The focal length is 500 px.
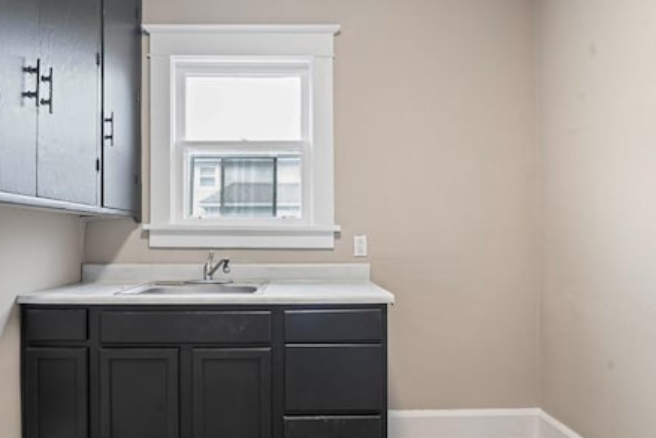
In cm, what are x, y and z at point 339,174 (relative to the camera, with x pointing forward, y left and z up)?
(287, -6, 25)

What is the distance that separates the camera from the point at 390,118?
290cm

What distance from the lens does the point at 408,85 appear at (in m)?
2.91

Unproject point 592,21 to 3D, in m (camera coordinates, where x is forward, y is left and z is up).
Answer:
(2.47, -1.22, 0.91)

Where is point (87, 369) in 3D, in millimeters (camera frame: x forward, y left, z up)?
(2061, 1029, -645)

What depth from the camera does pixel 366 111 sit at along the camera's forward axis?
9.50 feet

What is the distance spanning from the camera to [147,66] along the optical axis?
280 centimetres

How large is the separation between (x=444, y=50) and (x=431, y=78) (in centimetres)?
18

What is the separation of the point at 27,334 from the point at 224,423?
93 centimetres

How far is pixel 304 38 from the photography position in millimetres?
2861

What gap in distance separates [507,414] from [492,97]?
5.83 ft

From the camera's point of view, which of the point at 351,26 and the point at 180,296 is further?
the point at 351,26

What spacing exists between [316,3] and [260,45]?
0.40 m

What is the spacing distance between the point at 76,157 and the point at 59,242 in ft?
2.45

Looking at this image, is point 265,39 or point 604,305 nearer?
point 604,305

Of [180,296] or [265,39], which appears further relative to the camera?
[265,39]

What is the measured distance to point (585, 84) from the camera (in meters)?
2.51

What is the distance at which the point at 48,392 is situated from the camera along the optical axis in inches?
80.6

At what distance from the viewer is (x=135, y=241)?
278 cm

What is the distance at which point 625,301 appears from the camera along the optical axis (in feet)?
7.21

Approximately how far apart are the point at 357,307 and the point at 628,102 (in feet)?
4.62
